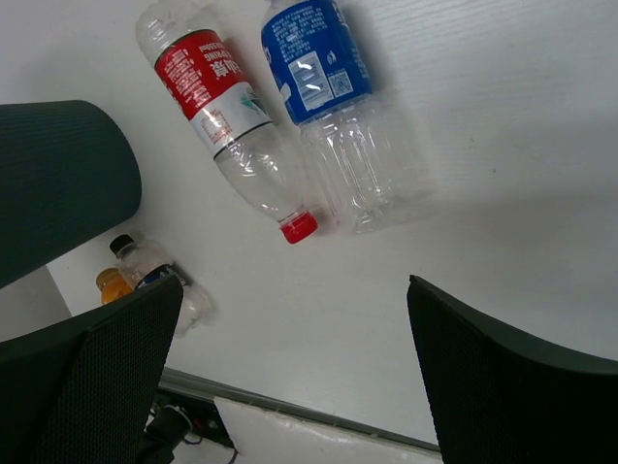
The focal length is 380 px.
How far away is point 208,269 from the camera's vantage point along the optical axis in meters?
0.491

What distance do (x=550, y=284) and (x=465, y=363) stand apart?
251 millimetres

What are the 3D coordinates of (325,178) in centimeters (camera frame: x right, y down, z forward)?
(1.5, -5.0, 35.2)

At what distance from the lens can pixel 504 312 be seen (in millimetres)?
321

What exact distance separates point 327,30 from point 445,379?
22.7 centimetres

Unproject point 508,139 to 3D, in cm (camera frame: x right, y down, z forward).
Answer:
(14.1, -6.5, 26.7)

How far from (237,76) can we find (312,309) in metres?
0.253

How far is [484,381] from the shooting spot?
8.2cm

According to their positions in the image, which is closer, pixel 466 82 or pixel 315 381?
pixel 466 82

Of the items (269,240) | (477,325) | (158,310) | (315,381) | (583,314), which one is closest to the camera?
(477,325)

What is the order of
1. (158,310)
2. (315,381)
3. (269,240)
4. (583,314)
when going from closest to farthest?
(158,310), (583,314), (269,240), (315,381)

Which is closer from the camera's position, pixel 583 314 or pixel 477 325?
pixel 477 325

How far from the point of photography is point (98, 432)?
9.1 centimetres

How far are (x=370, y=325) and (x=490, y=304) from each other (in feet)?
0.407

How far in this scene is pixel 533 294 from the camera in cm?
30.3

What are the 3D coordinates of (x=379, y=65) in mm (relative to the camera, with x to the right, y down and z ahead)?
(54, -127, 289)

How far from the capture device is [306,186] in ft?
1.201

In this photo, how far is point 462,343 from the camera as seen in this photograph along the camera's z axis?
9.5 cm

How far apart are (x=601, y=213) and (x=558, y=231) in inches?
1.11

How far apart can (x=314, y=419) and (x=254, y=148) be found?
1.280 feet

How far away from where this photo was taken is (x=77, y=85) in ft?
1.523

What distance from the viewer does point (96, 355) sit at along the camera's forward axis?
3.52 inches

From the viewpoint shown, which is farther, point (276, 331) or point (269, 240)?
point (276, 331)
